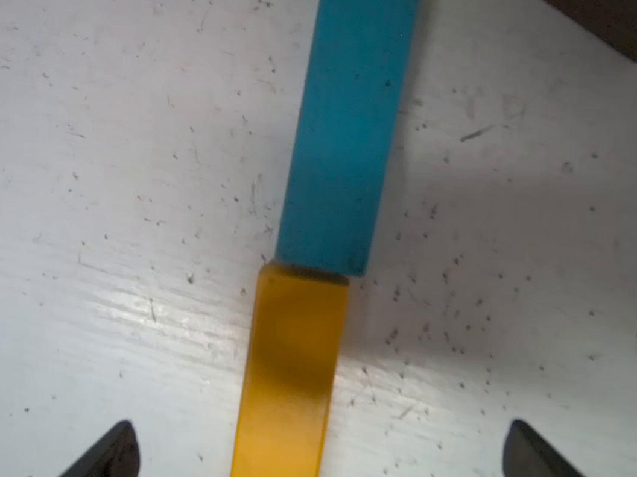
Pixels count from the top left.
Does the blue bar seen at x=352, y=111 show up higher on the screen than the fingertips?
Yes.
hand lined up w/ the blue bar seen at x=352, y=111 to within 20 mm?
no
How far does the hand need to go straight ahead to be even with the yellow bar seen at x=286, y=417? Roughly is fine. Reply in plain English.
The remaining forward travel before the fingers are even with the yellow bar seen at x=286, y=417 is 3 cm.
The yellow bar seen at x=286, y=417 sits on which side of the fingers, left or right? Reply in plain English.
With the gripper as reference, the yellow bar seen at x=286, y=417 sits to the left.
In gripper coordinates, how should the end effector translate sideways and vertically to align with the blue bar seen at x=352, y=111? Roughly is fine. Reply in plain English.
To center the blue bar seen at x=352, y=111 on the tool axis, the gripper moves 1 cm right and 6 cm up.
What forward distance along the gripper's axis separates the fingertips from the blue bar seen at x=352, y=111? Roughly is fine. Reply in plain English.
The blue bar seen at x=352, y=111 lies ahead of the gripper tips, along the gripper axis, by 6 cm.
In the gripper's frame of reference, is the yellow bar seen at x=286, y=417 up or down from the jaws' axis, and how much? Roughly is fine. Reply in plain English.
The gripper's vertical error to the yellow bar seen at x=286, y=417, expressed in its own frame, is 3 cm down.
